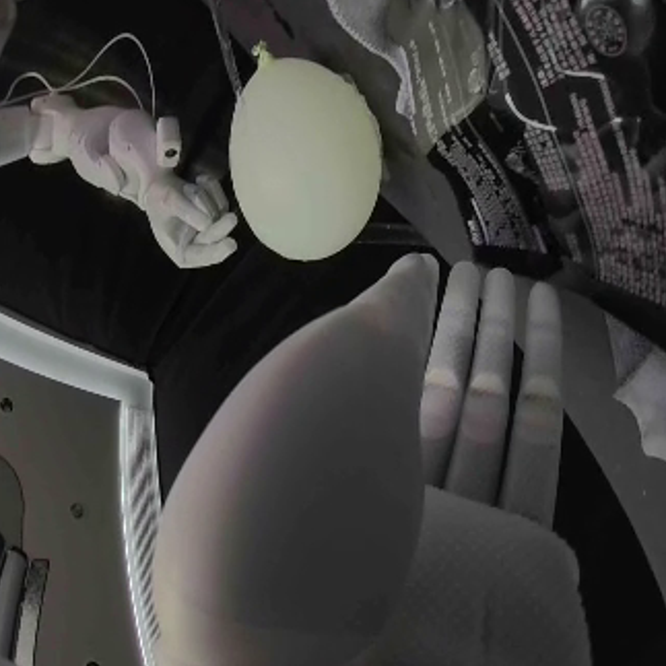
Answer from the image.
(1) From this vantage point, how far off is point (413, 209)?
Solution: 37 cm.
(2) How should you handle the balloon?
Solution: Hold it gently and keep it away from sharp edges so it doesn't pop.
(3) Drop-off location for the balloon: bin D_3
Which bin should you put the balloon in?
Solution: bin D_3
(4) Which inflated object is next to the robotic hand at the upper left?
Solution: a pale yellow balloon
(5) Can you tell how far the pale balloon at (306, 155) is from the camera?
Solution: 22 cm.
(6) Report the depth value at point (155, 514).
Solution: 124 cm.
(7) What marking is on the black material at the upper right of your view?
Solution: rows of small pale printed text
